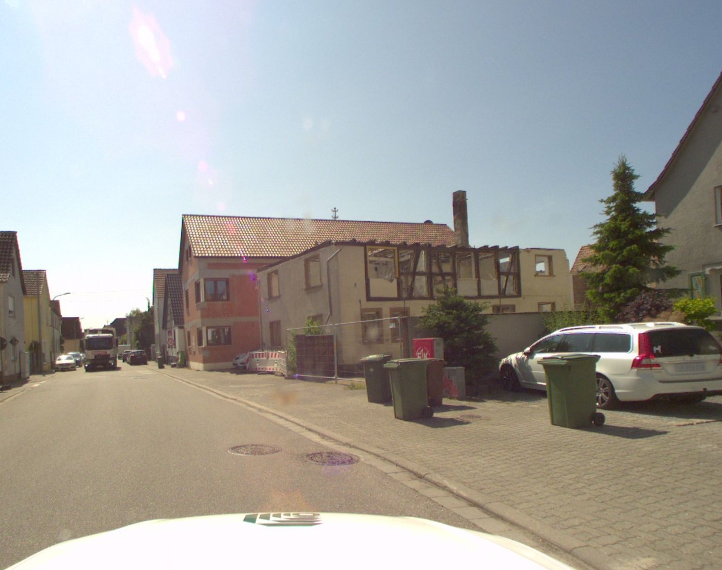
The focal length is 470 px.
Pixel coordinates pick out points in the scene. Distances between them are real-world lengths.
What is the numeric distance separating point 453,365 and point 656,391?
365cm

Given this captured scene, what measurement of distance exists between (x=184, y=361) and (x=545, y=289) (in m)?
24.0

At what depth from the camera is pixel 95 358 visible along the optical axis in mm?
34394

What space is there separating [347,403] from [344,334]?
8.07m

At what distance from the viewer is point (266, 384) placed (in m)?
16.7

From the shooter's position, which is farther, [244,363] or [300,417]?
[244,363]

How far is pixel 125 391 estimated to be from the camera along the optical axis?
15.5 meters

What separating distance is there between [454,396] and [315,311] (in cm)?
1038

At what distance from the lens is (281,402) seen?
11805mm

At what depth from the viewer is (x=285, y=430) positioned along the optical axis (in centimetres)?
783

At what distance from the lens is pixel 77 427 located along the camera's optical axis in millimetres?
7896

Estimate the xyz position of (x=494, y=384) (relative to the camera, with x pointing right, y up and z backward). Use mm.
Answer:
(3073, -2400, -11849)

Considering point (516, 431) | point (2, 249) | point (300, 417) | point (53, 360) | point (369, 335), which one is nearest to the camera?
point (516, 431)

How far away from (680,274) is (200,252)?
23007mm

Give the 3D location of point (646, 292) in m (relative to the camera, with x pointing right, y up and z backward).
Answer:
(7.52, -0.29, -14.48)

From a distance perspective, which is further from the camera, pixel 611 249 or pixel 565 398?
pixel 611 249

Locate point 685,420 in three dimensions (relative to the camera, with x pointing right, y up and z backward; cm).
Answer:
(456, -199, -760)

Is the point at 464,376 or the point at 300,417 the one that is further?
the point at 464,376

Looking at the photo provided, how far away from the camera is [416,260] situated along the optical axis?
69.5 feet

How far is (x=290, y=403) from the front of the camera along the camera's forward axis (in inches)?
449

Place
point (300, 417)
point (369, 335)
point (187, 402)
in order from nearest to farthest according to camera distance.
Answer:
point (300, 417) → point (187, 402) → point (369, 335)

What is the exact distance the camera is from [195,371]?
2764 cm

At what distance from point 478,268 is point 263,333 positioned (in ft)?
39.4
